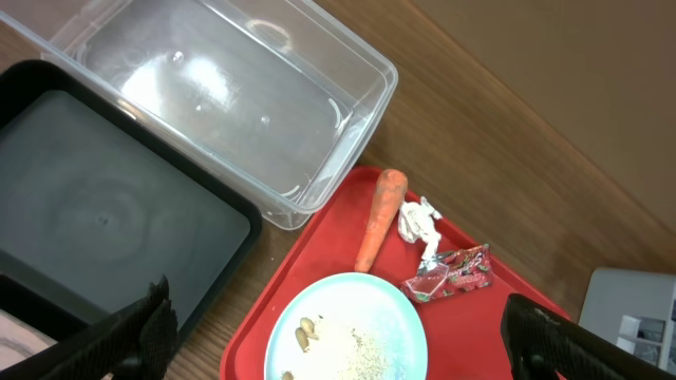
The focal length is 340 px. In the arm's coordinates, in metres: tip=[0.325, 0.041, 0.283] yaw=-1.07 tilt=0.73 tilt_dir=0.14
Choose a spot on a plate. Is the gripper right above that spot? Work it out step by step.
Plate: pixel (355, 300)
Where the gripper would land: (255, 277)
Error right in the image ≈ 0.110 m
Error up in the image ≈ -0.025 m
Image right, in the arm's axes = (cos(yaw), sin(yaw)) = (cos(-1.07), sin(-1.07)) = (0.480, -0.877)
Image up, in the arm's axes = (-sin(yaw), cos(yaw)) = (0.877, 0.480)
Move = error right · image right + error up · image up = 0.110 · (0.480, -0.877) + (-0.025) · (0.877, 0.480) = (0.031, -0.108) m
New position = tip + move = (0.325, 0.041) + (0.031, -0.108) = (0.356, -0.067) m
Length of the move = √(0.031² + (-0.108)²) = 0.112 m
Lined up (within 0.02 m)? 0.112 ≥ 0.02, so no
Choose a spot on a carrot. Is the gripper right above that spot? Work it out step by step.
Carrot: pixel (393, 183)
Where the gripper would land: (255, 277)
Error right in the image ≈ 0.144 m
Error up in the image ≈ 0.107 m
Image right, in the arm's axes = (cos(yaw), sin(yaw)) = (cos(-1.07), sin(-1.07)) = (0.480, -0.877)
Image up, in the arm's axes = (-sin(yaw), cos(yaw)) = (0.877, 0.480)
Move = error right · image right + error up · image up = 0.144 · (0.480, -0.877) + 0.107 · (0.877, 0.480) = (0.163, -0.075) m
New position = tip + move = (0.325, 0.041) + (0.163, -0.075) = (0.488, -0.034) m
Length of the move = √(0.163² + (-0.075)²) = 0.179 m
Lined up (within 0.02 m)? 0.179 ≥ 0.02, so no
